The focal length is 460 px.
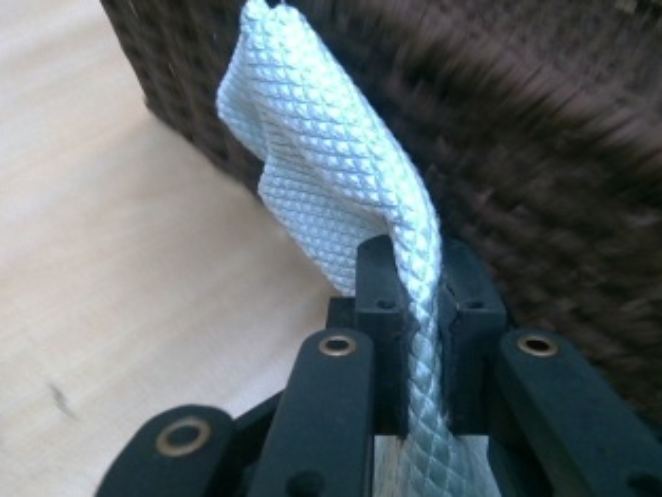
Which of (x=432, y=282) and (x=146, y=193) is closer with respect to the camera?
(x=432, y=282)

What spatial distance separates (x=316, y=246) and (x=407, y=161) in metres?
0.043

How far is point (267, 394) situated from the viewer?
168mm

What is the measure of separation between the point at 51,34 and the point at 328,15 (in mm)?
269

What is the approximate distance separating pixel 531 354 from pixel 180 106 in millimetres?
191

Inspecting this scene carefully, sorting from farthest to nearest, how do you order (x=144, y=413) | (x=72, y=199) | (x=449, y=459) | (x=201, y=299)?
(x=72, y=199) > (x=201, y=299) > (x=144, y=413) > (x=449, y=459)

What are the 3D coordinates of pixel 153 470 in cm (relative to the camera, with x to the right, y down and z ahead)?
(-2.0, 2.6, 5.4)

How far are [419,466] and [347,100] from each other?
7.2 centimetres

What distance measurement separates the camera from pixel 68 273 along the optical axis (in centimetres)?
19.9

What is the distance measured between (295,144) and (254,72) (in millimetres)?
19

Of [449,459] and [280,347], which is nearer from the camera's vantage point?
[449,459]

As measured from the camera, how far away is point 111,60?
0.274 m

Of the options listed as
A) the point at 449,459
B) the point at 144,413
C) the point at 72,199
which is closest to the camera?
the point at 449,459

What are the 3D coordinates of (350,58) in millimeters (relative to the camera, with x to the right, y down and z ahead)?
(4, -41, 99)

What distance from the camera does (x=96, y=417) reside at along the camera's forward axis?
167mm

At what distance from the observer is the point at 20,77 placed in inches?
10.59

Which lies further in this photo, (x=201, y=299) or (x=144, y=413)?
(x=201, y=299)

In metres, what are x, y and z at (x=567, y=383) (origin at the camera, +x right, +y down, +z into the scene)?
(0.032, 0.019, 0.060)

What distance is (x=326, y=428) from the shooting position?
56 mm

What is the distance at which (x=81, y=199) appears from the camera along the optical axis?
22.0 cm

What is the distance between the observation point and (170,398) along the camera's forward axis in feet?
0.555

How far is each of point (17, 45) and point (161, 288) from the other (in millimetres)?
201

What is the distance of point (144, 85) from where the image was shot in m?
0.226
